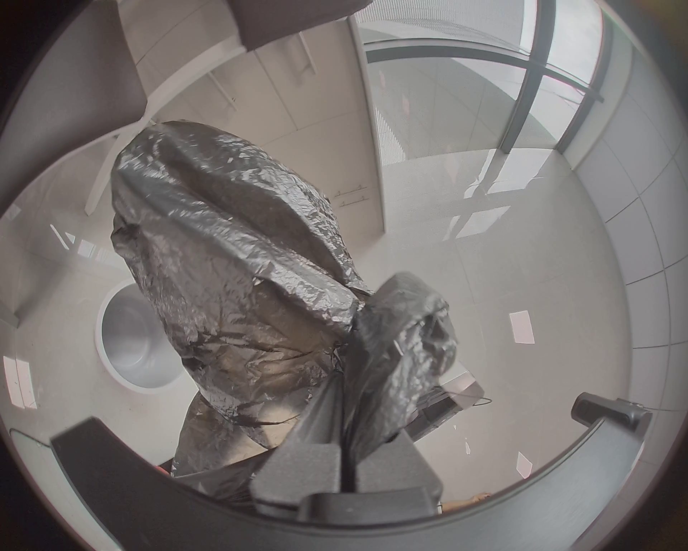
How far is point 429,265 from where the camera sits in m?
1.043

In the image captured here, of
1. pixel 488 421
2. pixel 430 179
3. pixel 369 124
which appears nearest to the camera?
pixel 369 124

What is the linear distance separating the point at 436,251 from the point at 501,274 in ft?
1.417

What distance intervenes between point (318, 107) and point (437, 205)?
39.82 inches

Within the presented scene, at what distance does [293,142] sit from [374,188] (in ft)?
1.352

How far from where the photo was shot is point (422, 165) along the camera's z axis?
1.239 m

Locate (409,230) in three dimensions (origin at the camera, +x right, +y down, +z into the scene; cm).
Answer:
(41.8, -29.5, 113.2)

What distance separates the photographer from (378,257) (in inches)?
44.68

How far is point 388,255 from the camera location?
3.680 feet

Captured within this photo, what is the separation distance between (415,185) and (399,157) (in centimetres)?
23.7

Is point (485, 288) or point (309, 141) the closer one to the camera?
point (309, 141)

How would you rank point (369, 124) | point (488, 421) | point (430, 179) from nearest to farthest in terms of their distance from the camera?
point (369, 124), point (488, 421), point (430, 179)

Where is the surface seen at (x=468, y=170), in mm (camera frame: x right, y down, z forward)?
(957, -807, 1138)

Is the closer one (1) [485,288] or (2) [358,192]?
(2) [358,192]

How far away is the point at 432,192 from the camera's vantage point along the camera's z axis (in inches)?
45.69

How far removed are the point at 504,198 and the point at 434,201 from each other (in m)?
0.564

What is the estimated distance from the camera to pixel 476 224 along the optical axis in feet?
3.374

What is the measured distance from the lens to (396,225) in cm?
116.1

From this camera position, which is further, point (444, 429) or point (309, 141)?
point (444, 429)

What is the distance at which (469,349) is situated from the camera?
86.5 cm

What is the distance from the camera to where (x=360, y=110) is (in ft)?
1.414

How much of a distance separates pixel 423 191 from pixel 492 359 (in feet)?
3.807

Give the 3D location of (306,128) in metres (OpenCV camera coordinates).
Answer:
(-0.112, -0.448, 0.467)
